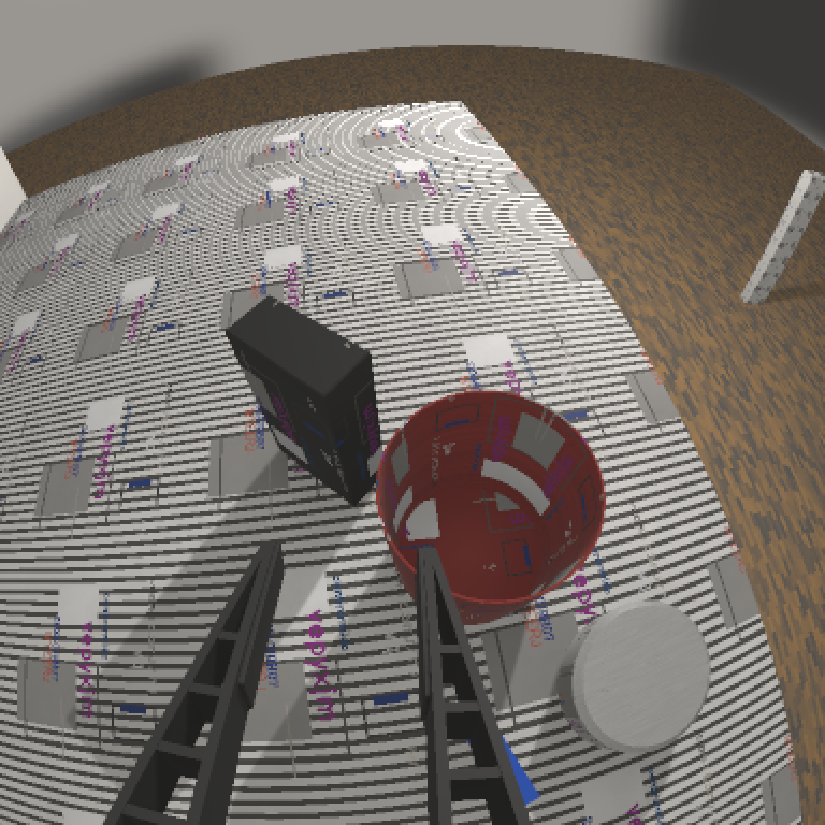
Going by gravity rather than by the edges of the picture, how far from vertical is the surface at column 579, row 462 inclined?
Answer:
Roughly 3°.
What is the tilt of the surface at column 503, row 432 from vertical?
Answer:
Roughly 3°.
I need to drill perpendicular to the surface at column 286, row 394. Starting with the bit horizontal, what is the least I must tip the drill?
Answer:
Roughly 0°.
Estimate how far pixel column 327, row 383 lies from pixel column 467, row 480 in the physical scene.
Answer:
Roughly 0.13 m.
